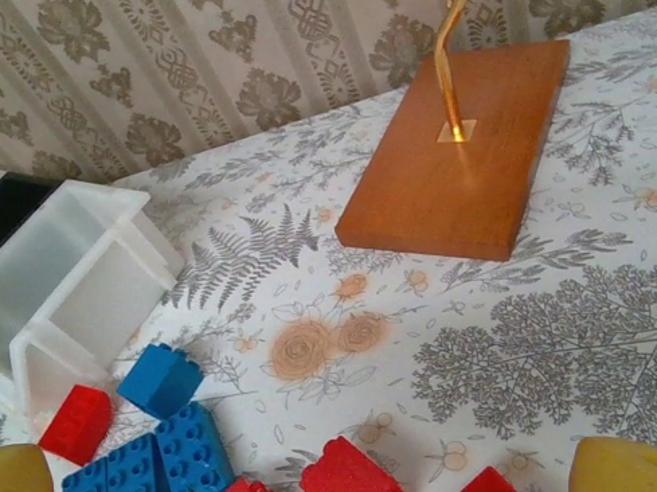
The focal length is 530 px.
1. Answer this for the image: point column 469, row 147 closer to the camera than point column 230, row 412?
no
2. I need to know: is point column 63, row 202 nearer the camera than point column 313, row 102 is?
yes
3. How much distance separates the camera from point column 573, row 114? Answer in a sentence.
The depth of point column 573, row 114 is 39.1 centimeters.
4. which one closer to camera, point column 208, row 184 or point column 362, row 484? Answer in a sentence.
Between point column 362, row 484 and point column 208, row 184, the nearer to the camera turns out to be point column 362, row 484.
